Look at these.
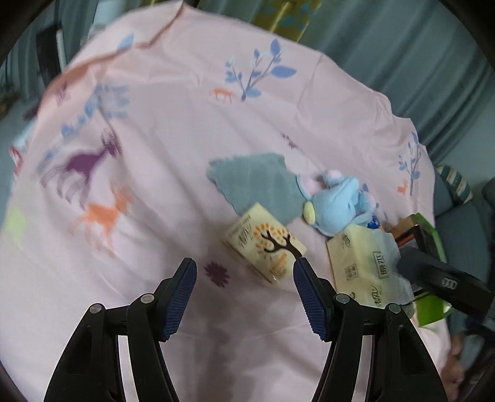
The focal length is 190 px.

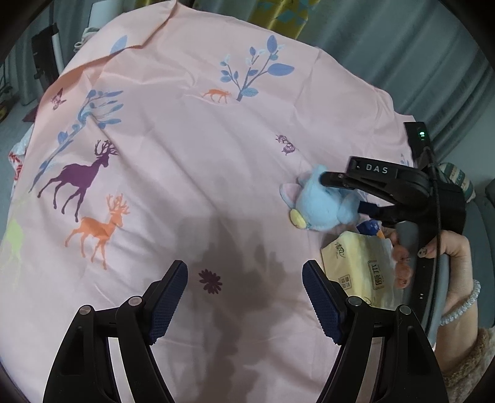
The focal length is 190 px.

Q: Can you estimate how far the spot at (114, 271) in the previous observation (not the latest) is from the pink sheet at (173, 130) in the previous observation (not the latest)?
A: Looks like 204 mm.
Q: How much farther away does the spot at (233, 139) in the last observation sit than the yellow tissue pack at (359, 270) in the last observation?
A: My estimate is 106 mm.
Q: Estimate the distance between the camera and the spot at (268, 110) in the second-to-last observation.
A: The camera is 390 mm from the spot at (268, 110) in the second-to-last observation.
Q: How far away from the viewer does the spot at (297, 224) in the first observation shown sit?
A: Roughly 244 mm from the viewpoint.
